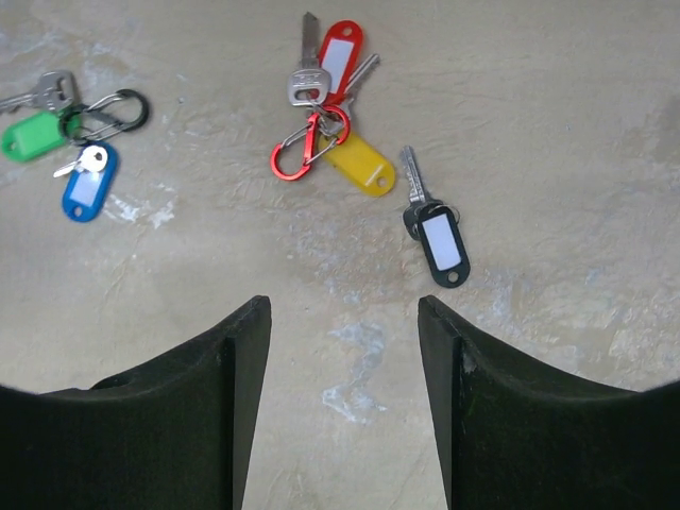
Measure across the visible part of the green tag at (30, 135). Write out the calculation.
True span ≈ 2.3 cm
Opposite edges: (23, 119), (40, 155)
Span in pixels = √((40 - 23)² + (155 - 119)²) = 40 px
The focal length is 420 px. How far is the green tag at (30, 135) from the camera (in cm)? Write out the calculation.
Depth = focal length · true span / span in pixels = 420 · 2.3 / 40 = 24.1 cm
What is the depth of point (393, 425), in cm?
24.1
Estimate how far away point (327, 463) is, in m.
0.243
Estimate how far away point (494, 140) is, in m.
0.234
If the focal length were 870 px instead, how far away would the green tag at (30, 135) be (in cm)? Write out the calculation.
Depth = focal length · true span / span in pixels = 870 · 2.3 / 40 = 50.0 cm
